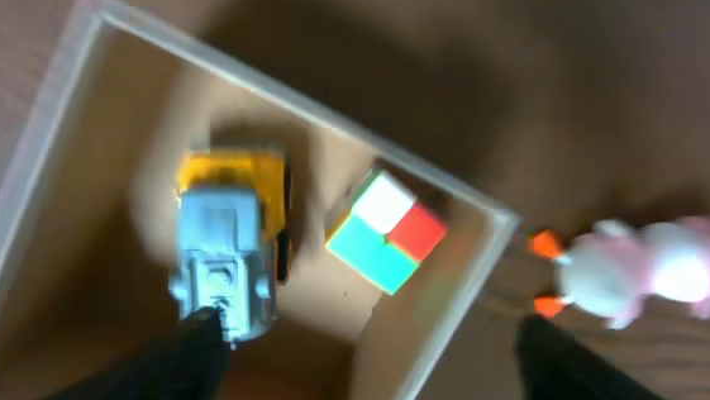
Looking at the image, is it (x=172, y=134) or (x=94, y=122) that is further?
(x=172, y=134)

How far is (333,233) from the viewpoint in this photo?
0.744 ft

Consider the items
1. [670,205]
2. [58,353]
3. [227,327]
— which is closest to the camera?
[227,327]

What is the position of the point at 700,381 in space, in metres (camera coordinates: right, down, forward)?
(0.281, 0.148, 0.324)

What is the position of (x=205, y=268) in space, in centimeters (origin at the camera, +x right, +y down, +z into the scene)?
(-7.2, 3.3, 20.2)

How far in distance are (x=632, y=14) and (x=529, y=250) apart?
0.170 meters

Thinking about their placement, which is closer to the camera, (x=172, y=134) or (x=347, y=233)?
(x=347, y=233)

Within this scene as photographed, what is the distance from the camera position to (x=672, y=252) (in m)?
0.254

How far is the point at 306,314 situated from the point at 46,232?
0.160 m

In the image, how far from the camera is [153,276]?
0.901ft

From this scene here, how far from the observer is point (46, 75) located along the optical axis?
0.245 metres

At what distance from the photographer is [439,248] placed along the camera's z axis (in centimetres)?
22.9

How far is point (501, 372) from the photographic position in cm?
31.0

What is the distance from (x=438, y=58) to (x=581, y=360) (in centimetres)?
22.1

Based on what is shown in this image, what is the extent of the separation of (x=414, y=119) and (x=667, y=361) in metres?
0.282

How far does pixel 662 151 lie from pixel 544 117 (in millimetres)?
93

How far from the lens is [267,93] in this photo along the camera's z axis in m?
0.163

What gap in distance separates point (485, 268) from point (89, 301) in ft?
0.822

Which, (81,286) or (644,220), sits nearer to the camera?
(81,286)

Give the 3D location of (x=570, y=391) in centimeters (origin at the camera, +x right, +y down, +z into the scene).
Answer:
(3.9, 3.4, 7.2)

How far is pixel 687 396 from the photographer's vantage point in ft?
1.071

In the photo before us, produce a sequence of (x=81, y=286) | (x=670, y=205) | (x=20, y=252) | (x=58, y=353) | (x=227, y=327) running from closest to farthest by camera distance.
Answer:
1. (x=20, y=252)
2. (x=227, y=327)
3. (x=58, y=353)
4. (x=81, y=286)
5. (x=670, y=205)

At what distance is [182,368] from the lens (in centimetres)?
7.8
